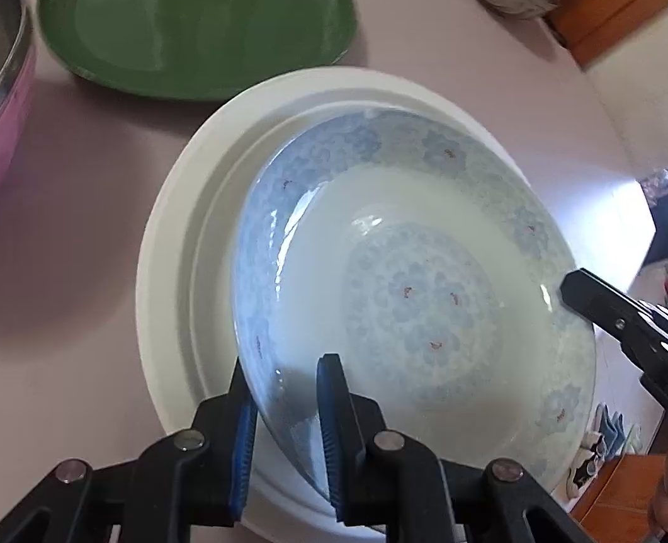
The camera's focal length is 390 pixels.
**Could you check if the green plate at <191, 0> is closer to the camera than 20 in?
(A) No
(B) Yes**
B

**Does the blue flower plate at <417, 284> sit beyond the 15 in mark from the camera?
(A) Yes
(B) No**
B

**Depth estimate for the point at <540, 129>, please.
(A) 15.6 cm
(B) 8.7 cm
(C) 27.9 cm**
C

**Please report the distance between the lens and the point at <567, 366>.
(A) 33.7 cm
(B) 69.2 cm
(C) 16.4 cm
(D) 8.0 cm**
C

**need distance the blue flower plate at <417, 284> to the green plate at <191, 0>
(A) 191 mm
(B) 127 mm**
A

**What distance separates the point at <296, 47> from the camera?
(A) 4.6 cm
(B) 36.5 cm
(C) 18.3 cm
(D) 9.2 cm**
C

